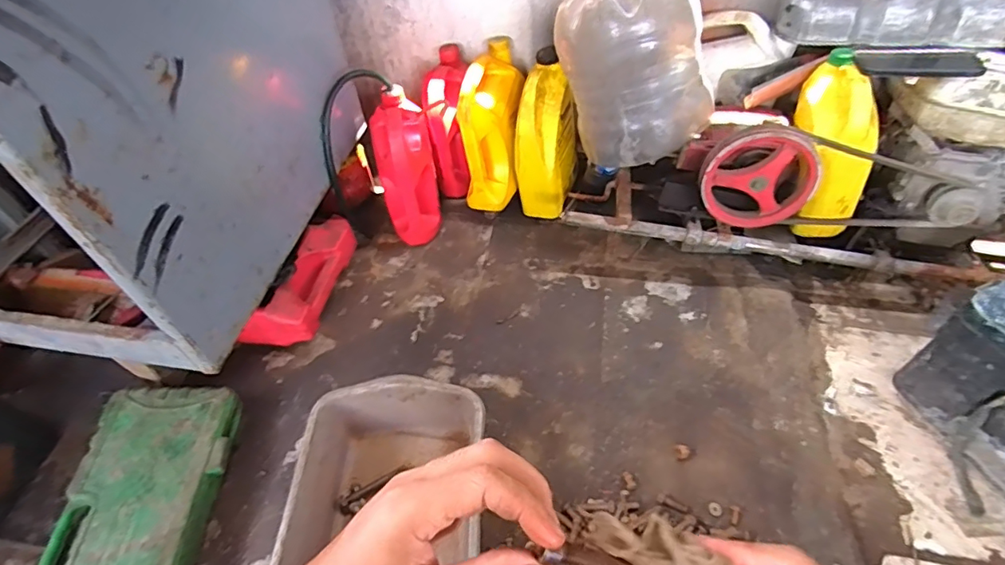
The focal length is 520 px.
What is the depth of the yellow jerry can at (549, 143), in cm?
114.7
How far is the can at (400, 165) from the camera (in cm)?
112.7
